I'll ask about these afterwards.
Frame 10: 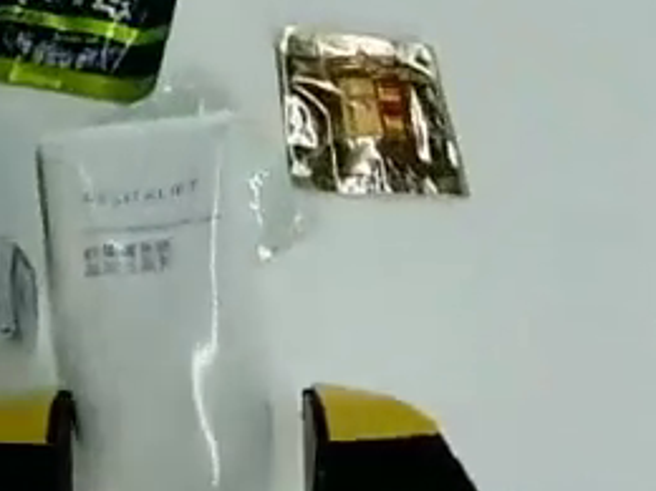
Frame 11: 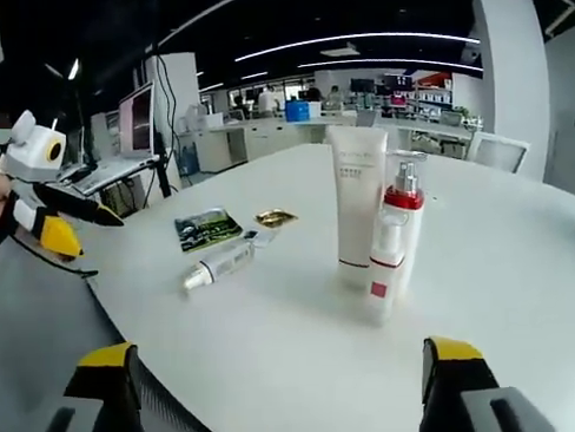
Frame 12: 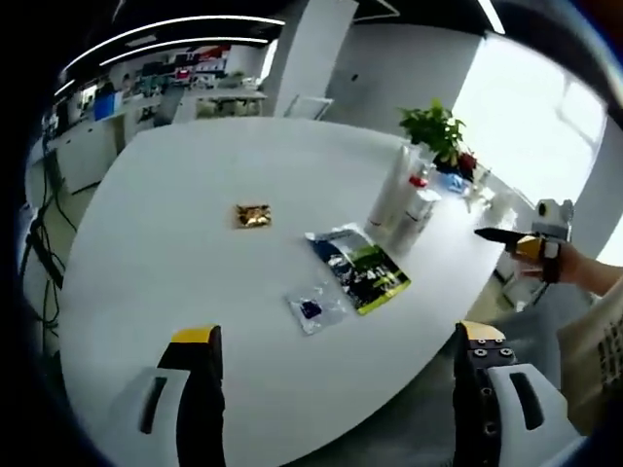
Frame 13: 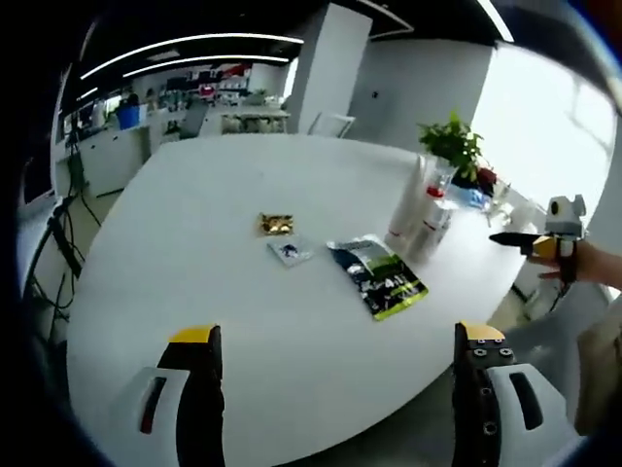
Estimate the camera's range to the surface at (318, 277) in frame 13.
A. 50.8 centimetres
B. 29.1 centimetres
B
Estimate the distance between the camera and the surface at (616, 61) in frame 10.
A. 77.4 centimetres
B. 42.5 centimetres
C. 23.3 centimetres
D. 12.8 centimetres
C
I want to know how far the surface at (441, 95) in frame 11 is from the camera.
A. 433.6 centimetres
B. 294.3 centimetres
A
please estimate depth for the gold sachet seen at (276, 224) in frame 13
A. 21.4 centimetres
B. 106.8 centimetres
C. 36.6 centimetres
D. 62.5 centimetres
C
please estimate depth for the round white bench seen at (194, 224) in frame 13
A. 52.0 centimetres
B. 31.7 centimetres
B
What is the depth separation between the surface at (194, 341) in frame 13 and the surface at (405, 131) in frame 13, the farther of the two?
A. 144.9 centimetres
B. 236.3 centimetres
B
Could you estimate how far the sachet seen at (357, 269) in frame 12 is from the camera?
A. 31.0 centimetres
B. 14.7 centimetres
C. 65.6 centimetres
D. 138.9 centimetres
A
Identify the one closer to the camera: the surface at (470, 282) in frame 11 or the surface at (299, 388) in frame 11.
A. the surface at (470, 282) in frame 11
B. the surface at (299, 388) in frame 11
B
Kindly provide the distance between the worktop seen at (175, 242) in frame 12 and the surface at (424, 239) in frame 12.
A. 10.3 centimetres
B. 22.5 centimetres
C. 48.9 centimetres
C
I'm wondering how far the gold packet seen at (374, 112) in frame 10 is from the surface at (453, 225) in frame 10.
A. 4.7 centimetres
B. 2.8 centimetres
A
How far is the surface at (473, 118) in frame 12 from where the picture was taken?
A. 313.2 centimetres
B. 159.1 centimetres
B
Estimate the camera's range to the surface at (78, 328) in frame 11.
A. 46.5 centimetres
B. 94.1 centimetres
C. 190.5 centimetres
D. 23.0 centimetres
D
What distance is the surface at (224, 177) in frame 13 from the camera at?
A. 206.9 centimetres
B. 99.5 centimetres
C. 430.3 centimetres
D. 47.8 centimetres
D
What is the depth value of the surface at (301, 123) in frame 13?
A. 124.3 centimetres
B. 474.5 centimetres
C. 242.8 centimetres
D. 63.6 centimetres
C
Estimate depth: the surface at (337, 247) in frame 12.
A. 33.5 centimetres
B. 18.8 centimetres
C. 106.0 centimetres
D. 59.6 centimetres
A
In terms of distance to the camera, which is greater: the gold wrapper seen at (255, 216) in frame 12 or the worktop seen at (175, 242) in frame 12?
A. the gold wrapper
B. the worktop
A
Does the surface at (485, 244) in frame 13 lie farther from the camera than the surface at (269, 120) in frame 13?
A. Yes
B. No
B
